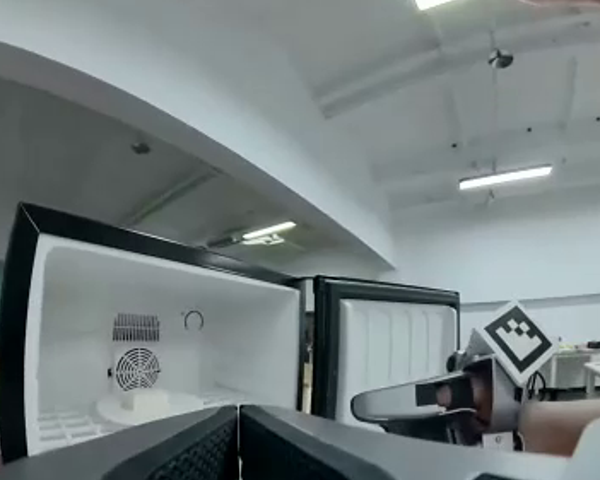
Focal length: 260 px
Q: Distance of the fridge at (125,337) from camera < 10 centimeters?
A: no
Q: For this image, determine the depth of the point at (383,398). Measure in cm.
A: about 20.0 centimeters
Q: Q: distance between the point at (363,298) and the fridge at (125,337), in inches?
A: about 16.2 inches
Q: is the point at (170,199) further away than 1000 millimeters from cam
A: yes
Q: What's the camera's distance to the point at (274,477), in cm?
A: about 6.8 centimeters
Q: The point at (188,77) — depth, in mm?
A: about 1313 millimeters
